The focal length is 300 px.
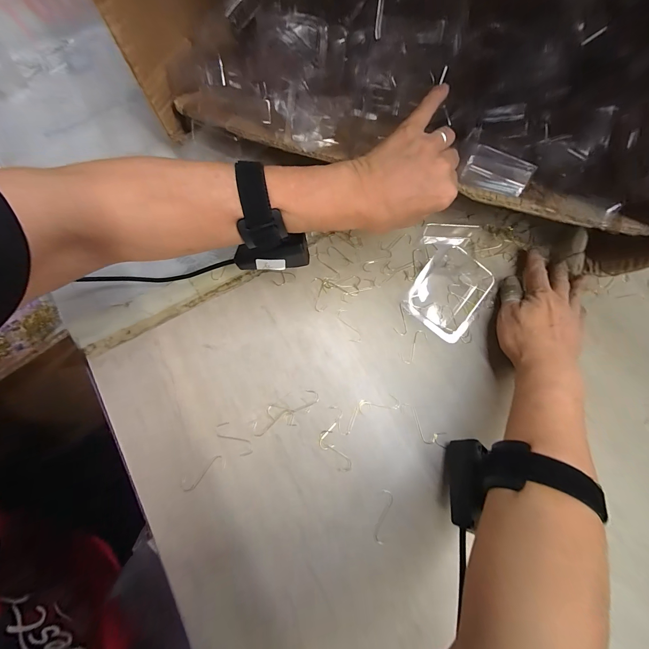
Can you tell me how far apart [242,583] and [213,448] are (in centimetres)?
11.2

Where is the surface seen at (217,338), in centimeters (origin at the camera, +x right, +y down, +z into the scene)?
(-11.5, 1.5, 32.3)

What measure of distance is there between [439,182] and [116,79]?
0.500 m

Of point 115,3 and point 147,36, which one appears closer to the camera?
point 115,3

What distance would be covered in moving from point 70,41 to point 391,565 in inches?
31.28

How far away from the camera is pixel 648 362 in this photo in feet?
1.091

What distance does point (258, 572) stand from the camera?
0.255 metres

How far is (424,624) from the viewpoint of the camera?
0.811ft

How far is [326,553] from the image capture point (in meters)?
0.259

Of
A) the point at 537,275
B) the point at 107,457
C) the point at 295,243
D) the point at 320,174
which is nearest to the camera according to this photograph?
the point at 320,174

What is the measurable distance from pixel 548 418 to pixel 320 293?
23.5cm

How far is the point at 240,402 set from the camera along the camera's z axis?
0.987 ft

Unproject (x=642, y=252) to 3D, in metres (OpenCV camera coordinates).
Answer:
(0.320, -0.073, 0.302)

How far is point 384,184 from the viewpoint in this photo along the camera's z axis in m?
0.248

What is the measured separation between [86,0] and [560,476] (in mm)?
793

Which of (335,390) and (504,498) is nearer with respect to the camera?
(504,498)

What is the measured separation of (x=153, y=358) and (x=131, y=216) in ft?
0.536

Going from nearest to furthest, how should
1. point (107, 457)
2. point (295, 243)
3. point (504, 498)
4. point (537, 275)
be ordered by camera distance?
point (504, 498)
point (295, 243)
point (537, 275)
point (107, 457)

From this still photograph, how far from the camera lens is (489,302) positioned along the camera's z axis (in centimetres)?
34.8

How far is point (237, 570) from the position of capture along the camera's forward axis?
255mm

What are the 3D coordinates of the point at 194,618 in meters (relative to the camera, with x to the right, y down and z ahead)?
(-0.107, 0.241, 0.247)

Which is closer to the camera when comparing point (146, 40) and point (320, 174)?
point (320, 174)

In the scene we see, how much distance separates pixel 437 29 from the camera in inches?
12.45
